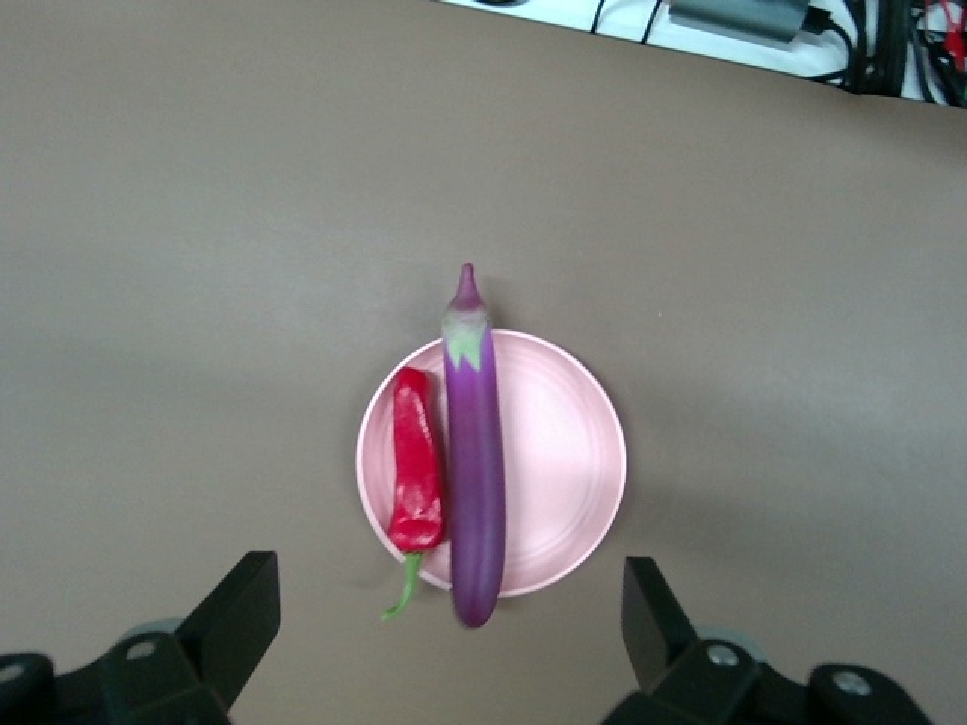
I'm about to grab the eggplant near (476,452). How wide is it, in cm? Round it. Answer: About 4 cm.
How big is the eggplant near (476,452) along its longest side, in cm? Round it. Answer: Roughly 26 cm.
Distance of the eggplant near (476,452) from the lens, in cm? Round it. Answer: Looks like 39 cm.
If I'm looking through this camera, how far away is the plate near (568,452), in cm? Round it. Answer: About 45 cm.
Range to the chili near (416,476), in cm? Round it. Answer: That's 42 cm.
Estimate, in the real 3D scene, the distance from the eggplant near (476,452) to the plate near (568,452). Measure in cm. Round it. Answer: Straight line: 9 cm.
